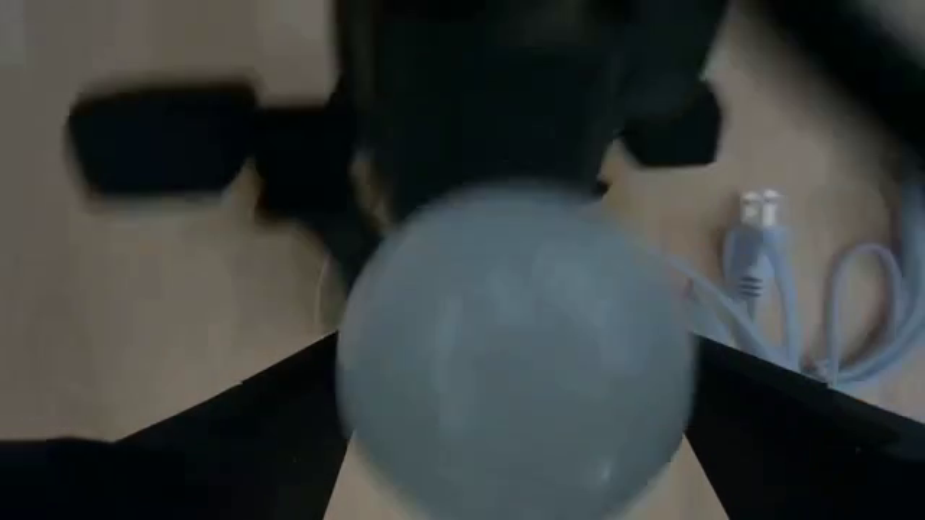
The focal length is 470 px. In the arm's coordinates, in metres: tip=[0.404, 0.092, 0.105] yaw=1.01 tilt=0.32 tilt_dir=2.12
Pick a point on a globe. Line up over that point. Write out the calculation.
Globe: pixel (515, 347)
Going straight down, the gripper lands at: (513, 343)
Offset right in the image ~ -0.009 m
Offset up in the image ~ 0.009 m
Image right, in the arm's axes = (cos(yaw), sin(yaw)) = (cos(1.01), sin(1.01)) = (0.532, 0.847)
Image up, in the arm's axes = (-sin(yaw), cos(yaw)) = (-0.847, 0.532)
Move = offset right * image right + offset up * image up = -0.009 * (0.532, 0.847) + 0.009 * (-0.847, 0.532) = (-0.012, -0.003) m
New position = tip + move = (0.404, 0.092) + (-0.012, -0.003) = (0.392, 0.089) m
Distance to move = sqrt((-0.012)**2 + (-0.003)**2) = 0.012 m
Lined up already (within 0.02 m)? 0.012 < 0.02, so yes
